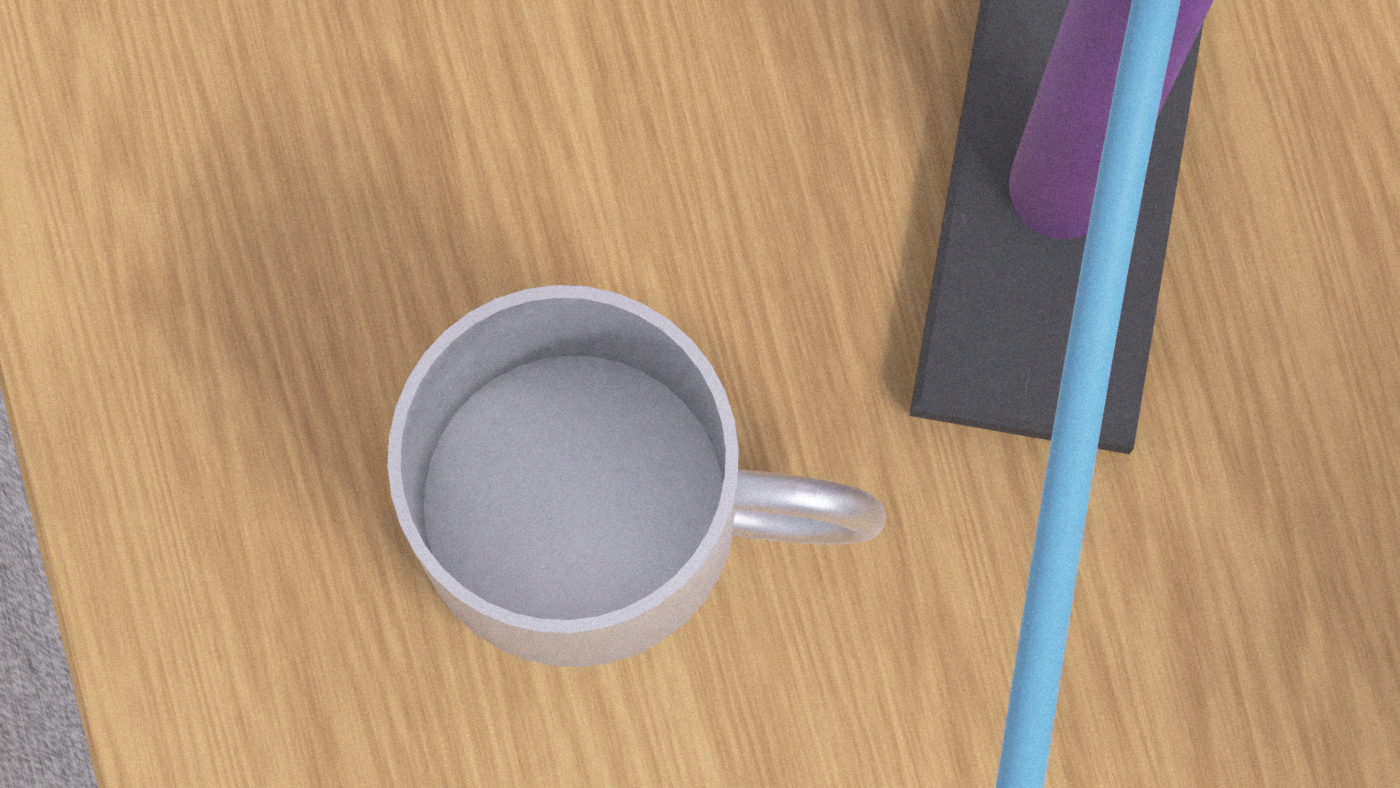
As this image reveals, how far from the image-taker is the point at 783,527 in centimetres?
107.3

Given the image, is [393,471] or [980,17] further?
[980,17]

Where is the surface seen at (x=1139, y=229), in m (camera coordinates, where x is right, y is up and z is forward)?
(0.112, 0.042, 1.095)

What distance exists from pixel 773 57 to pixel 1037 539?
28.8 centimetres

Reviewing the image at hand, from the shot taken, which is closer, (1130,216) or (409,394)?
(1130,216)

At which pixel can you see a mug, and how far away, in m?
(585, 477), 1.097 m

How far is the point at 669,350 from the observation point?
103.6 centimetres

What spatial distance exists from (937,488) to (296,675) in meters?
0.170

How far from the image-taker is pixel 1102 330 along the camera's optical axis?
0.860 meters

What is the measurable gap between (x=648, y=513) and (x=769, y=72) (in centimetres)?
12.0

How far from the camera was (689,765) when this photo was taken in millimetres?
1090

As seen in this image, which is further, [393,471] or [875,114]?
[875,114]

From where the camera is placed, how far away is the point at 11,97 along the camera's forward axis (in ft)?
3.662

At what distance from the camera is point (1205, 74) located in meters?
1.117

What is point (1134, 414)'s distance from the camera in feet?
3.572

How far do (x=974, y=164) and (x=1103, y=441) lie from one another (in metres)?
0.078

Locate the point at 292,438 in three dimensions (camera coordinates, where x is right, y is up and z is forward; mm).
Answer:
(-104, -11, 1102)

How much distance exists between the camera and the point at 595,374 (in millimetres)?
1101
